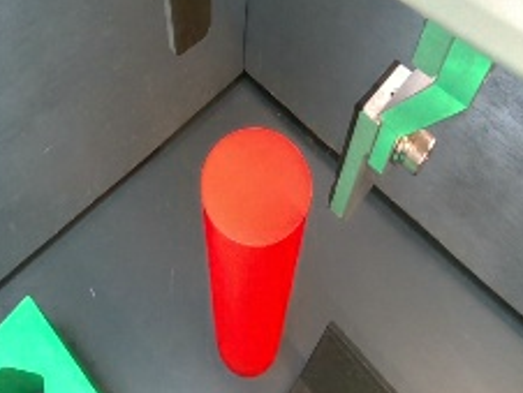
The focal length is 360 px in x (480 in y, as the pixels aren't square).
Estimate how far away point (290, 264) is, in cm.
17.5
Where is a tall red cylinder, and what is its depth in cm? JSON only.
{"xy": [255, 186], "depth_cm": 16.2}
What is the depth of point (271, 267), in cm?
16.1
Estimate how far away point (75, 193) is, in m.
0.322
